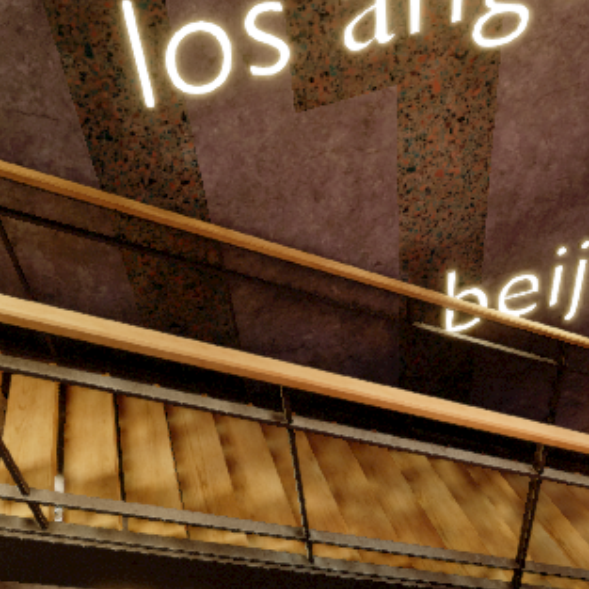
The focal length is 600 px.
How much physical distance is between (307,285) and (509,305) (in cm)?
133

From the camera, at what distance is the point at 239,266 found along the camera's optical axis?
3.37m

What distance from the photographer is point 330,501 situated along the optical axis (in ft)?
10.3

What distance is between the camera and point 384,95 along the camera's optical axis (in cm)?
317

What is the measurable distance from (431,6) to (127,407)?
2.42 m

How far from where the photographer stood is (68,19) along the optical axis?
2551 mm

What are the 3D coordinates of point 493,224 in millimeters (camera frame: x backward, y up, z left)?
(-3741, 360, -1068)

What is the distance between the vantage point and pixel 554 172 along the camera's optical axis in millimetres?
3686

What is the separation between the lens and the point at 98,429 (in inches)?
111

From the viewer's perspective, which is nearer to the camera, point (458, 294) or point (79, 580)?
point (79, 580)

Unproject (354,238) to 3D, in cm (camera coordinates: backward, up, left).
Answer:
(-350, 29, -30)

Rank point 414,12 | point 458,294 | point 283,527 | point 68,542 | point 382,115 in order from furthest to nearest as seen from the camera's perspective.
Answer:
point 458,294
point 382,115
point 414,12
point 283,527
point 68,542

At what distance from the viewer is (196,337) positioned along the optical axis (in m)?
3.51

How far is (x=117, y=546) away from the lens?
7.28 ft

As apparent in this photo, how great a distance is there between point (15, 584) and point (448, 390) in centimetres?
349

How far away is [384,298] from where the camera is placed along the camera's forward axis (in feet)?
12.4

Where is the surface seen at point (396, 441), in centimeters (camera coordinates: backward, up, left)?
(-240, -58, -37)

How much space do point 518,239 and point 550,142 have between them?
547 millimetres

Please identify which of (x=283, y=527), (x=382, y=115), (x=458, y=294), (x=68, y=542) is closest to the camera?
(x=68, y=542)

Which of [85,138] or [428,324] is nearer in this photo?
[85,138]

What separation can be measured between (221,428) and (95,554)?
52.5 inches

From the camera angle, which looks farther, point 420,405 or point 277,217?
point 277,217

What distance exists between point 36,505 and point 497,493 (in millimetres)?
3081
